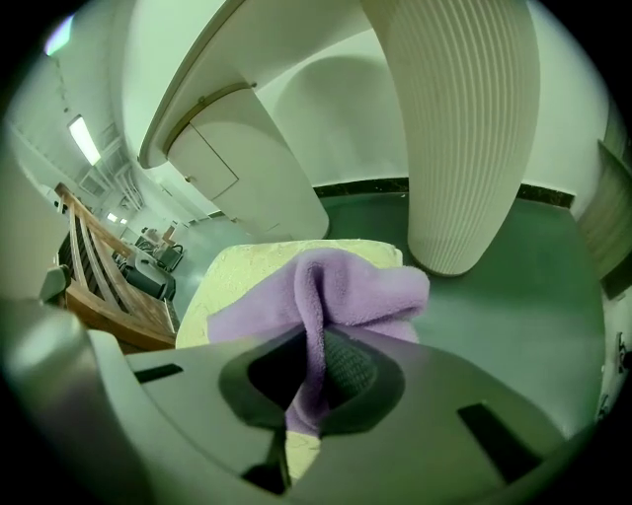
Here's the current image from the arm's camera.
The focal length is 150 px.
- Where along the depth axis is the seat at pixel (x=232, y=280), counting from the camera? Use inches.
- The camera is 8in from the seat at pixel (x=232, y=280).
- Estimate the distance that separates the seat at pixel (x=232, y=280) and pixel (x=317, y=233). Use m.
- My estimate is 0.54m.
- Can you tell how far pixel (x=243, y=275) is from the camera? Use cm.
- 20cm from the camera.
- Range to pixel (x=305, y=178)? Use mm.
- I'd estimate 618mm.
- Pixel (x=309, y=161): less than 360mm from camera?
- No.
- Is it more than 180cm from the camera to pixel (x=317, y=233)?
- No.
